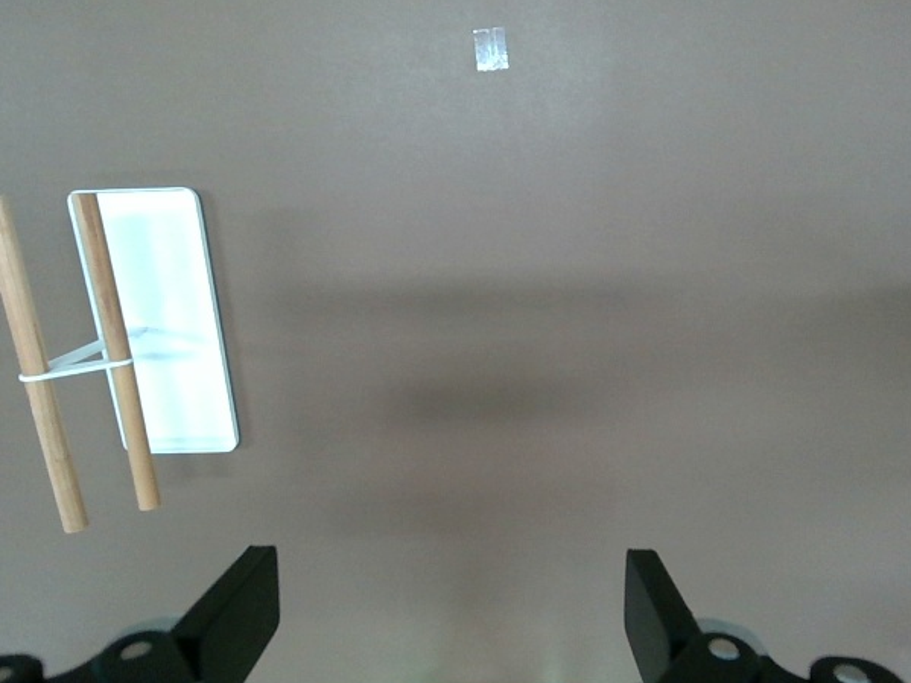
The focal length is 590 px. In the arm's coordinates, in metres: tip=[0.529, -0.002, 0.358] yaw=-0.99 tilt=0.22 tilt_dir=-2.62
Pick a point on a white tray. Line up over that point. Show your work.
White tray: pixel (171, 271)
Spot straight below the gripper: (484, 281)
Offset right in the image ≈ -0.269 m
Offset up in the image ≈ 0.015 m
Image right, in the arm's axes = (cos(yaw), sin(yaw)) = (cos(-0.99), sin(-0.99)) = (0.549, -0.836)
Image up, in the arm's axes = (-sin(yaw), cos(yaw)) = (0.836, 0.549)
Move = offset right × image right + offset up × image up = -0.269 × (0.549, -0.836) + 0.015 × (0.836, 0.549) = (-0.135, 0.233) m
New position = tip + move = (0.529, -0.002) + (-0.135, 0.233) = (0.394, 0.231) m
Distance to move = √((-0.135)² + 0.233²) = 0.269 m
Lined up to begin with (within 0.02 m)? 0.269 ≥ 0.02, so no
